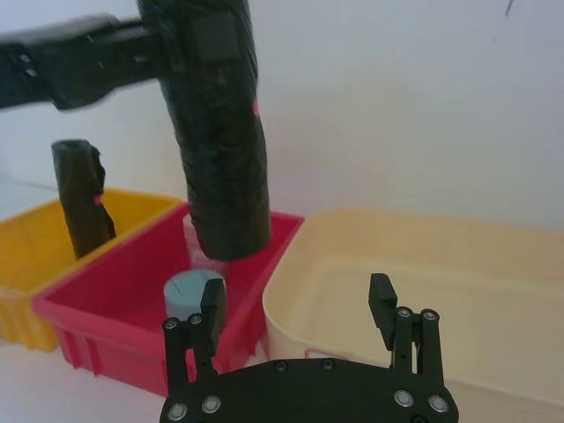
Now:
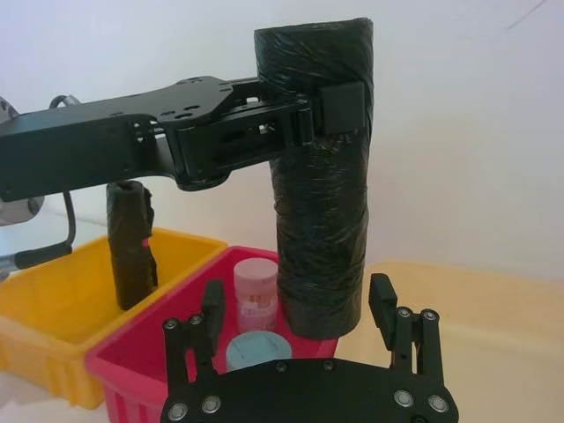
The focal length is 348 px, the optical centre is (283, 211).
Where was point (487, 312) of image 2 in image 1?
[423, 252]
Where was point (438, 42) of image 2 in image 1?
out of view
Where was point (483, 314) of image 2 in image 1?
[419, 254]
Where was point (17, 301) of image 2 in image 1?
out of view
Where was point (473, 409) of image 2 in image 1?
hidden
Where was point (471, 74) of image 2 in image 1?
[405, 24]
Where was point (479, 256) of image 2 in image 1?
[419, 203]
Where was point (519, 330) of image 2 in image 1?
[450, 266]
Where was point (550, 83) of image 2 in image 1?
[477, 32]
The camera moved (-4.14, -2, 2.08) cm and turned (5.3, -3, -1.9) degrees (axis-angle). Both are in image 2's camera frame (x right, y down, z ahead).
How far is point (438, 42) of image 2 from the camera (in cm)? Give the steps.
Same point in image 1: out of view, so can't triangulate
Estimated depth ≈ 38.3 cm
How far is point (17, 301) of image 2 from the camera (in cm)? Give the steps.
Same point in image 1: out of view, so can't triangulate
Estimated depth ≈ 37.9 cm
